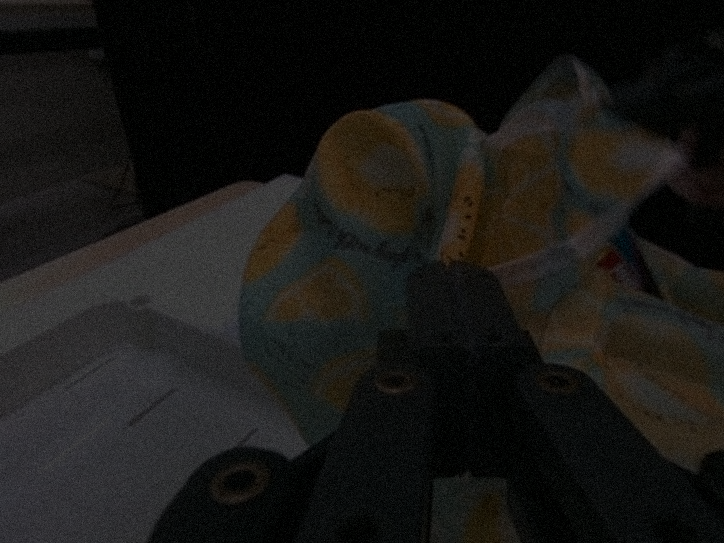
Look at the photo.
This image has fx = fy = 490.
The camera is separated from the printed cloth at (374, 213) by 13.9 cm.
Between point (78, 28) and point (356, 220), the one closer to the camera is point (356, 220).
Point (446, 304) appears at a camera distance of 9.3 cm.
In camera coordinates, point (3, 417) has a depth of 29.6 cm.
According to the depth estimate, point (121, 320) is 34.4 cm from the camera.
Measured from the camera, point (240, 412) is 30.7 cm away.
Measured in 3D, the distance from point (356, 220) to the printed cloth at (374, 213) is 0.5 cm.
